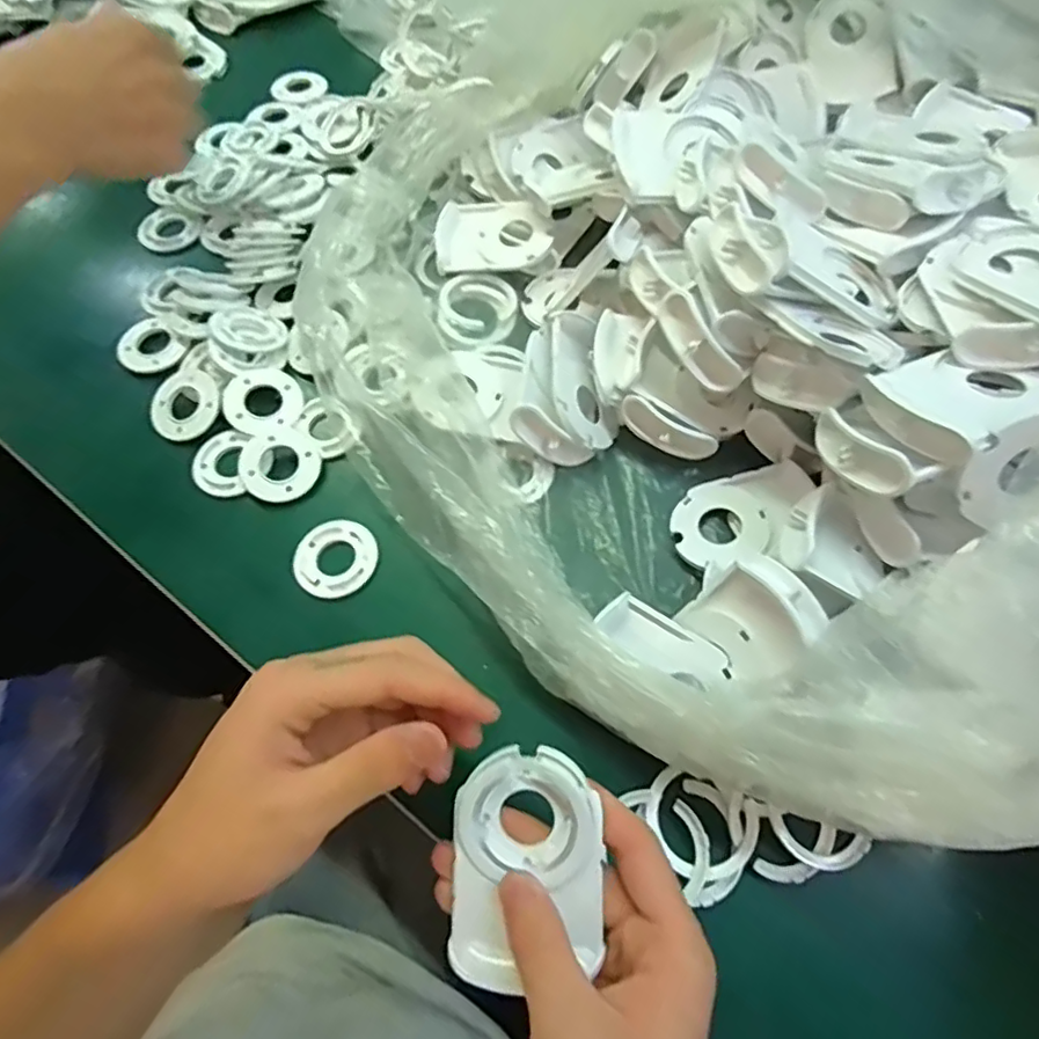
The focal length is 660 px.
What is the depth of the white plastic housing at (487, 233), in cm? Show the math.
Edges: (433, 240), (554, 237)
Physical size ~ 8.3 cm
Apparent size = sqrt((554 - 433)**2 + (240 - 237)**2) = 121 px
Depth = focal length * physical size / apparent size = 660 * 8.3 / 121 = 45.3 cm
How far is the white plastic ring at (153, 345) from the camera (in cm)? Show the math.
Edges: (171, 326), (130, 372)
Physical size ~ 4.0 cm
Apparent size = sqrt((171 - 130)**2 + (372 - 326)**2) = 62 px
Depth = focal length * physical size / apparent size = 660 * 4.0 / 62 = 42.6 cm
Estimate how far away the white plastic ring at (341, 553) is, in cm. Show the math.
Edges: (291, 560), (379, 559)
Physical size ~ 4.8 cm
Apparent size = sqrt((379 - 291)**2 + (560 - 559)**2) = 88 px
Depth = focal length * physical size / apparent size = 660 * 4.8 / 88 = 36.0 cm
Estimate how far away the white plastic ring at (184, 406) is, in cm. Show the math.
Edges: (183, 369), (183, 443)
Physical size ~ 4.4 cm
Apparent size = 443 - 369 = 74 px
Depth = focal length * physical size / apparent size = 660 * 4.4 / 74 = 39.2 cm
